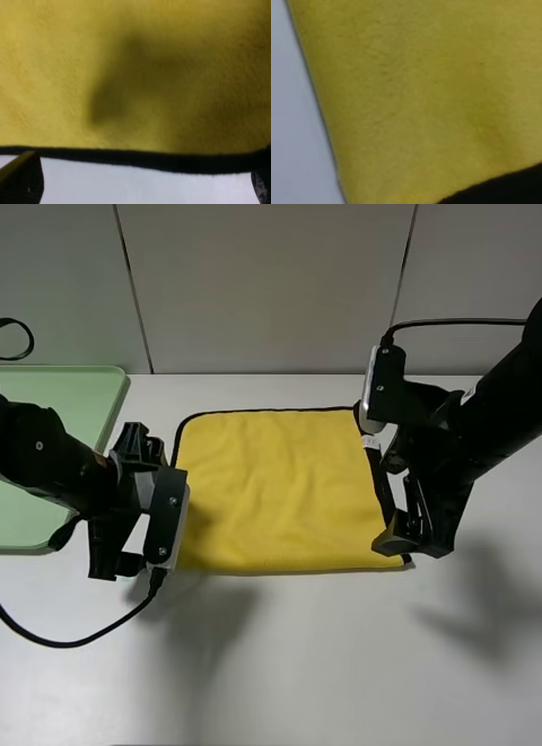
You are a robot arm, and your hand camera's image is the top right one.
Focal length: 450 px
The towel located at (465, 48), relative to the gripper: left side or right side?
Right.
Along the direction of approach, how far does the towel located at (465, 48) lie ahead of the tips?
0.092 m.
